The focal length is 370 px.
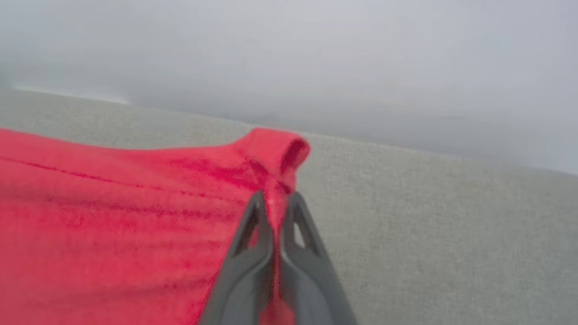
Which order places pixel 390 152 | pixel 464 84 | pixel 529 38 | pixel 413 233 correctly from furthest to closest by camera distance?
1. pixel 464 84
2. pixel 529 38
3. pixel 390 152
4. pixel 413 233

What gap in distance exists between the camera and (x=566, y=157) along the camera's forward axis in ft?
1.744

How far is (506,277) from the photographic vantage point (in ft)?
0.872

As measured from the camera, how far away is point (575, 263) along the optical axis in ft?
0.899

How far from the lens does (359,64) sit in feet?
1.574

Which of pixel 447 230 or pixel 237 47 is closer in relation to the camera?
pixel 447 230

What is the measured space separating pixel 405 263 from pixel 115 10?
0.474 m

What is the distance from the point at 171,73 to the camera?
556mm

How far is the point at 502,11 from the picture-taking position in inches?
15.37

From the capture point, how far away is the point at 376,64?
47.4cm

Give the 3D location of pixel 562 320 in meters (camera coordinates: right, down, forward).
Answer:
(0.191, 0.110, 0.248)

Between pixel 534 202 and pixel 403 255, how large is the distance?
13.0 centimetres

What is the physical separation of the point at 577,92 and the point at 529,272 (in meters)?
0.294

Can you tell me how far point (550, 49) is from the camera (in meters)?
0.411

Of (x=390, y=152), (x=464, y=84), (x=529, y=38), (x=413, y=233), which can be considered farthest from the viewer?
(x=464, y=84)

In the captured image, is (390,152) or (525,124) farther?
(525,124)

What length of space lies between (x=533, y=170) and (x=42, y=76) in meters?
0.734

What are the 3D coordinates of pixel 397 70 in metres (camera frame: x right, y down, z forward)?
(0.139, -0.118, 0.478)

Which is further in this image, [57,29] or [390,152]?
[57,29]

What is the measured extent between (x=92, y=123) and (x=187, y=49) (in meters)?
0.191

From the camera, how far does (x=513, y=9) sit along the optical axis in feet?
1.270

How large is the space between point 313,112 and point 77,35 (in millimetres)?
372

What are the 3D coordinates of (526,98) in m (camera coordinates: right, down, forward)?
(0.299, -0.080, 0.468)
